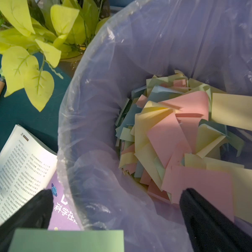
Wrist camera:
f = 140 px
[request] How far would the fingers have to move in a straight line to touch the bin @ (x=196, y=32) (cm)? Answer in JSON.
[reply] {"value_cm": 19.0}
